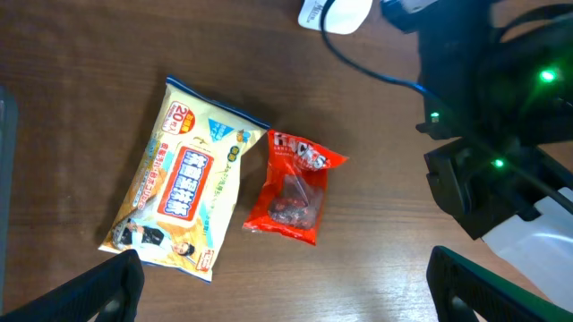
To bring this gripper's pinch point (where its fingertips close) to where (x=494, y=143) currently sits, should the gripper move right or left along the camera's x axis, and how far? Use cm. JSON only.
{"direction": "right", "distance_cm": 15.0}

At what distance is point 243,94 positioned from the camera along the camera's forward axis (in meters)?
0.399

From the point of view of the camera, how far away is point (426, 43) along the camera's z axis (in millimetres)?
238

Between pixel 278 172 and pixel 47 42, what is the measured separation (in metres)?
0.317

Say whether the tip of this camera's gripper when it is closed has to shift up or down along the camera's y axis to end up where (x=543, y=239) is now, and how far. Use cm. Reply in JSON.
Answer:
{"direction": "down", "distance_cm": 2.1}

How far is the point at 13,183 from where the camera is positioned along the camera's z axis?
13.03 inches

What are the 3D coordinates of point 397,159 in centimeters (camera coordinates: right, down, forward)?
(17.3, -0.4, 45.5)

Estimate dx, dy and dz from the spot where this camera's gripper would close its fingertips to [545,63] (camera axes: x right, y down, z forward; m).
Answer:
(0.144, -0.089, 0.065)

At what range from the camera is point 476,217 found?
0.240m

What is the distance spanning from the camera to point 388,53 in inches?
17.95

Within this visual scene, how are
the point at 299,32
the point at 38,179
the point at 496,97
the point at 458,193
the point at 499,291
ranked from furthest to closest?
the point at 299,32, the point at 38,179, the point at 458,193, the point at 496,97, the point at 499,291

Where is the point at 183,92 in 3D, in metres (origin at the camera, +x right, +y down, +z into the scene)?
(-0.126, -0.084, 0.351)

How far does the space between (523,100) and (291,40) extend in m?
0.310

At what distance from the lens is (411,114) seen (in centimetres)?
46.3

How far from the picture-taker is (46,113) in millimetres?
341

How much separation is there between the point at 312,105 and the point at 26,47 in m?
0.356

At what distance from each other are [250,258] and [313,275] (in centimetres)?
9.7

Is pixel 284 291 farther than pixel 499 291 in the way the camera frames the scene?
Yes

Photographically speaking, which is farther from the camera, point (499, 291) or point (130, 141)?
point (130, 141)

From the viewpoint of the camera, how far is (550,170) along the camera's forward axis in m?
0.225

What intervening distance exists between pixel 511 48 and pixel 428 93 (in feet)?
0.223

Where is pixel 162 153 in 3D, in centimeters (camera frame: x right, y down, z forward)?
(-14.6, -1.0, 33.9)

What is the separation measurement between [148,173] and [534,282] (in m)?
0.378

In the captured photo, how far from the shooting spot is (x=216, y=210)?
364mm

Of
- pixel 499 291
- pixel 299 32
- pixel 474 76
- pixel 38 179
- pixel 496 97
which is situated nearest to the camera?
pixel 499 291

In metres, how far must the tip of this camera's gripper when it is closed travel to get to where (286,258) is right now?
0.329

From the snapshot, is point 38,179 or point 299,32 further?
point 299,32
